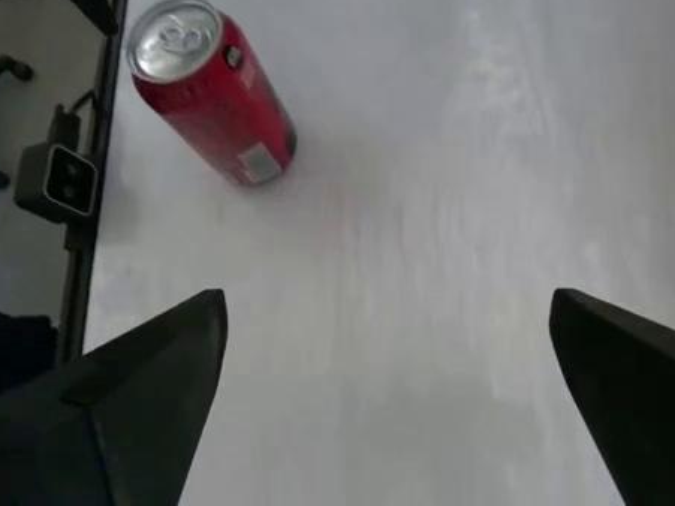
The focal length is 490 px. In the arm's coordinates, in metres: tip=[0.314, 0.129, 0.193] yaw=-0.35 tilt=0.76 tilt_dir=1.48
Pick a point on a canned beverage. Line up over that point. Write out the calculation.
Canned beverage: at (201, 81)
Spot straight below the gripper: (444, 387)
Error right in the picture ≈ -0.104 m
Error up in the picture ≈ 0.141 m
Picture right, in the arm's axes = (cos(yaw), sin(yaw)) = (cos(-0.35), sin(-0.35)) = (0.939, -0.343)
Picture up, in the arm's axes = (-sin(yaw), cos(yaw)) = (0.343, 0.939)
Move = error right * picture right + error up * picture up = -0.104 * (0.939, -0.343) + 0.141 * (0.343, 0.939) = (-0.049, 0.168) m
Goal = tip + move = (0.314, 0.129) + (-0.049, 0.168) = (0.265, 0.297) m
Length of the move = sqrt((-0.049)^2 + 0.168^2) = 0.175 m
Lined up before the move (within 0.02 m)? 0.175 >= 0.02, so no
